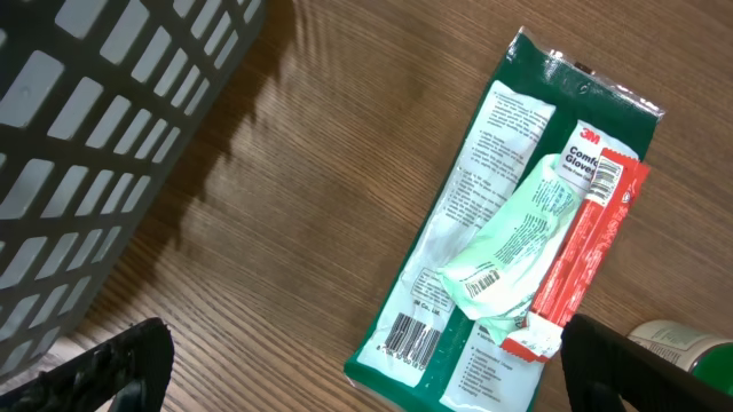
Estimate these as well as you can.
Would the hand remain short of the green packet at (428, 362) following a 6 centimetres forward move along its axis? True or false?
True.
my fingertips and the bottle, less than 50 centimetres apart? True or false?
True.
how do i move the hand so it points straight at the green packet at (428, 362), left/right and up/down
In the wrist camera view, aligning the jaws with the green packet at (428, 362) takes a move of 4.4 centimetres right and 14.8 centimetres down.
